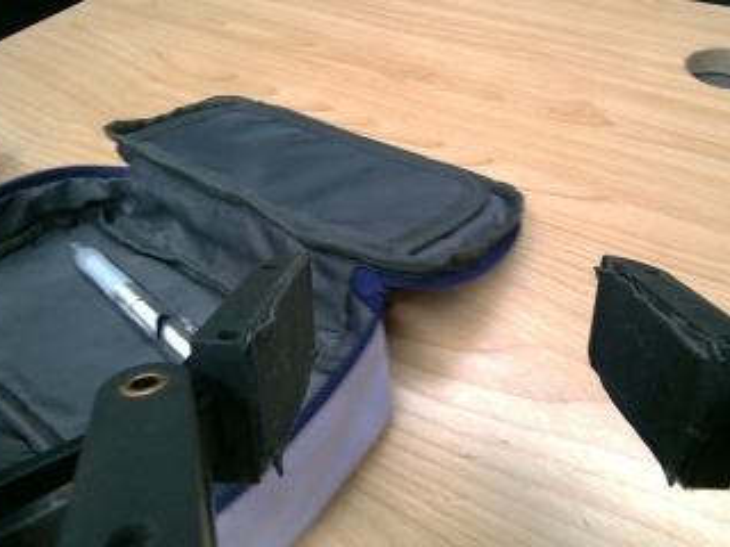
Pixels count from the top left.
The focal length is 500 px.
the pen seen at x=128, y=299 distance from lens (cm):
23.3
the spot at pixel x=459, y=454 depth (from camera) (cm):
17.8
far object the spot at pixel x=153, y=126 vs the spot at pixel x=480, y=199:
spot at pixel x=153, y=126
the pen seen at x=128, y=299 → the spot at pixel x=459, y=454 length (cm):
16.0
estimated depth of the spot at pixel x=416, y=431 (cm):
18.6
distance camera to the spot at pixel x=703, y=381 (cm):
6.7
